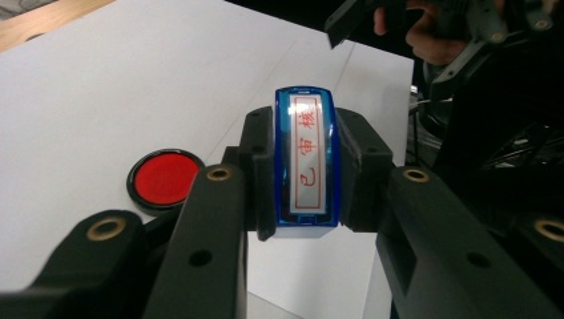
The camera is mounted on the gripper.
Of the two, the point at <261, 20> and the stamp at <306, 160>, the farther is the point at <261, 20>.
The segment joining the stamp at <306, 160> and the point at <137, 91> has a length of 31.3 cm.
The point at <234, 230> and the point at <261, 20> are 51.8 cm apart.
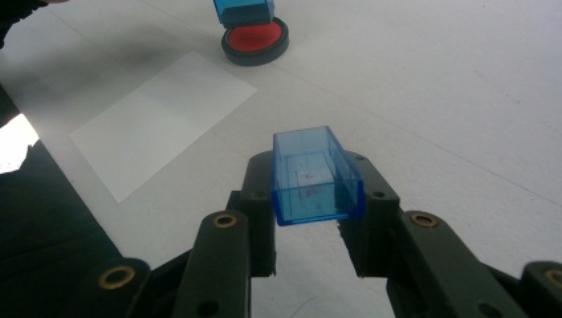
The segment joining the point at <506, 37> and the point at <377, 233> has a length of 28.0 cm.
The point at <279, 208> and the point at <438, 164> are 16.0 cm apart.
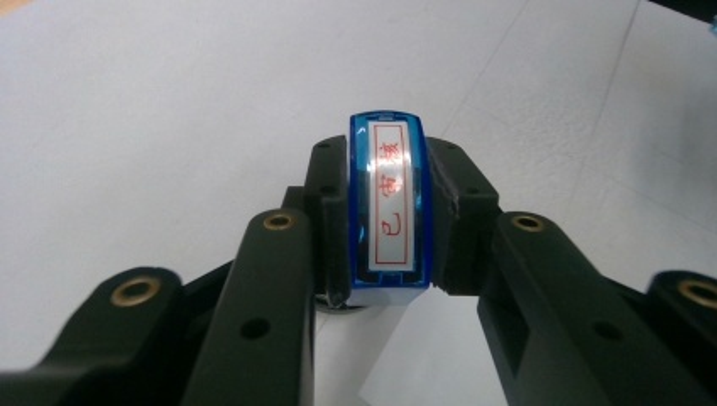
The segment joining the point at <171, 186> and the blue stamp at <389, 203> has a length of 15.4 cm.
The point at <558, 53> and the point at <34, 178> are 37.7 cm apart.
